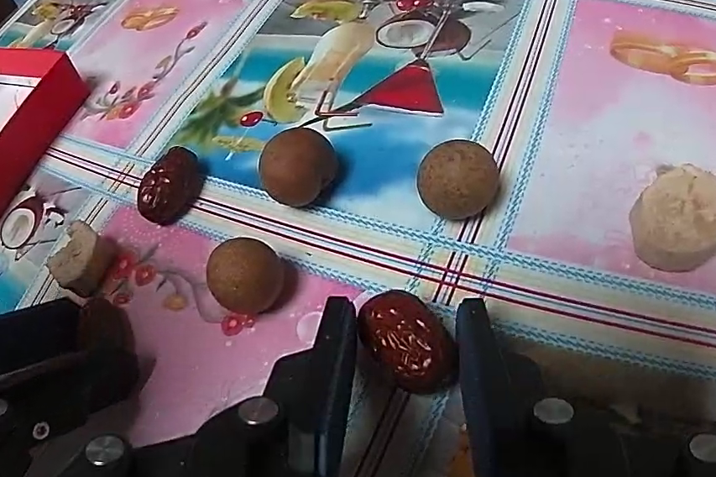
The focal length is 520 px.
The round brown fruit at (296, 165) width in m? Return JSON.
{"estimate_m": 0.025}

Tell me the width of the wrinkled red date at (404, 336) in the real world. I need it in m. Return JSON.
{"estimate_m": 0.017}

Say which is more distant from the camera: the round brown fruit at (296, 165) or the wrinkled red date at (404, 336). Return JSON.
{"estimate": "round brown fruit"}

